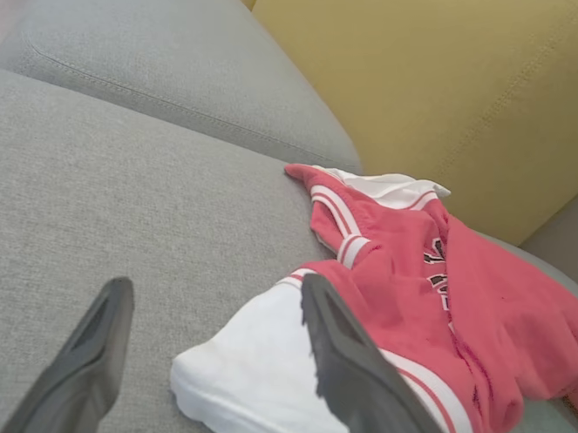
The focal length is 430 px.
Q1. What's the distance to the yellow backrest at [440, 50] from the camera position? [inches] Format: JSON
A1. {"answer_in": 28.8}

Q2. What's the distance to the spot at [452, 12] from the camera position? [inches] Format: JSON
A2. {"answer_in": 29.2}

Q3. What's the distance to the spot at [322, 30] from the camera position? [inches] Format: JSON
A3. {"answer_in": 41.7}

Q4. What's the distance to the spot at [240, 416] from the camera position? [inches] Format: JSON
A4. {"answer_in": 6.2}

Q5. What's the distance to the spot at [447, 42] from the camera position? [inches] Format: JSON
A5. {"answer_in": 28.6}

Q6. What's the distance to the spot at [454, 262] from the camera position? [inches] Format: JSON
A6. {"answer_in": 12.5}

